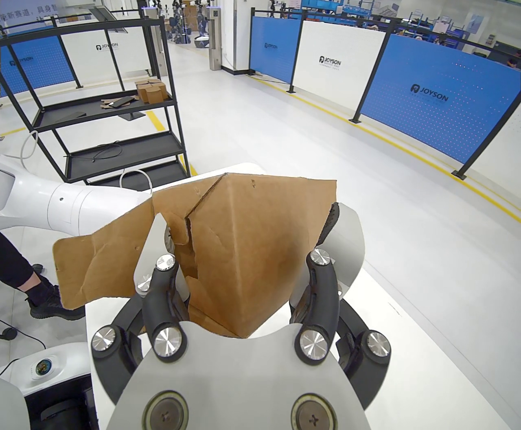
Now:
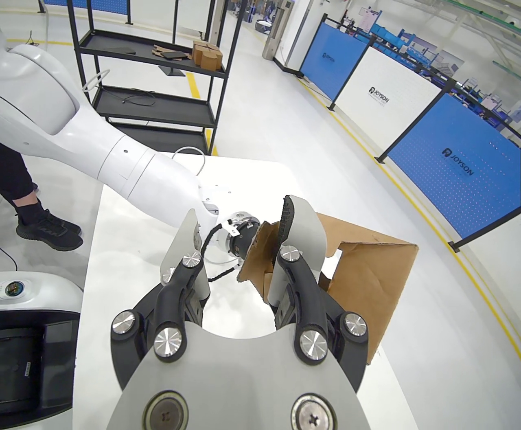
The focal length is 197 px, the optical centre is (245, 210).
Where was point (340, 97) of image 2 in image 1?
[295, 77]
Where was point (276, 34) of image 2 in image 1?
[215, 44]
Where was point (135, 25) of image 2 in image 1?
[86, 87]
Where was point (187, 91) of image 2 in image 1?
[151, 127]
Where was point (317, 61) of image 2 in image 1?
[262, 53]
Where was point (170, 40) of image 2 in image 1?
[119, 89]
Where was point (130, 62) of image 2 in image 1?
[90, 123]
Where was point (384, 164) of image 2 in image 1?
[361, 122]
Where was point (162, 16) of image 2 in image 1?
[106, 69]
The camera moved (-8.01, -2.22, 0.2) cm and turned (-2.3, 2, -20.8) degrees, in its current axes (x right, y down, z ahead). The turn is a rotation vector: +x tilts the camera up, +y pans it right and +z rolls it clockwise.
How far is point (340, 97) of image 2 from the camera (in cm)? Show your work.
In image 1: (295, 77)
Lens distortion: too large to triangulate
Depth by eye ≈ 302.7 cm
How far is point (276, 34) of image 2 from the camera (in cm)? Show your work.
In image 1: (215, 44)
Lens distortion: too large to triangulate
Depth by eye ≈ 341.1 cm
